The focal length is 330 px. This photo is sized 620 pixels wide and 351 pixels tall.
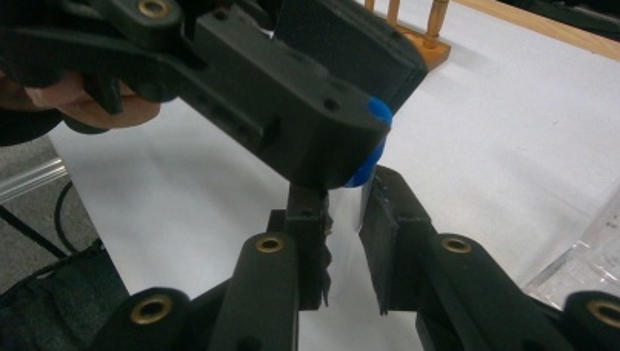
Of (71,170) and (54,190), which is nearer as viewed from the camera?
(71,170)

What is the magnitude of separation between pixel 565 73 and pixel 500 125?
12.6 centimetres

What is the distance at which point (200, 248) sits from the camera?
0.725 feet

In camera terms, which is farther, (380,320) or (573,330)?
(380,320)

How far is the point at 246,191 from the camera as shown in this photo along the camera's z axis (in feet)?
0.82

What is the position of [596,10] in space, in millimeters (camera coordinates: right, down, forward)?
(1451, -839, 1689)

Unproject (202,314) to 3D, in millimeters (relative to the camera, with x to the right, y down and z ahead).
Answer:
(-21, 27, 64)

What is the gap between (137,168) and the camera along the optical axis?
266mm

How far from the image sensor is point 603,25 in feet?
5.34

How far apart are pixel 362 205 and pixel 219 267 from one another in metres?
0.15

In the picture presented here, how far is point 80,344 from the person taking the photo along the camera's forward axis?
0.826 ft

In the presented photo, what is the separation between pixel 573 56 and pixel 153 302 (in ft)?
1.55

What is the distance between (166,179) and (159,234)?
50mm

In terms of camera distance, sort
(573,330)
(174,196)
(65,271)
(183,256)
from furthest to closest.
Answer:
(65,271) > (174,196) > (183,256) > (573,330)

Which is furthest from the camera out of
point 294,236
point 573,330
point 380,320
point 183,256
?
point 183,256

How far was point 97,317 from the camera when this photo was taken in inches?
10.43

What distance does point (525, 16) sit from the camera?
0.47 meters

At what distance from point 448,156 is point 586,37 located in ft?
1.09

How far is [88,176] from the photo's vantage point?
260 millimetres

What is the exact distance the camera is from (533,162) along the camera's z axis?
26.9cm

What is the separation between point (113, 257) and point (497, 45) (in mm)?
435

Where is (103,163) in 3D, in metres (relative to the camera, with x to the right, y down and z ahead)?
(-0.167, -0.009, 0.269)

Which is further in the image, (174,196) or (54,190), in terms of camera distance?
(54,190)
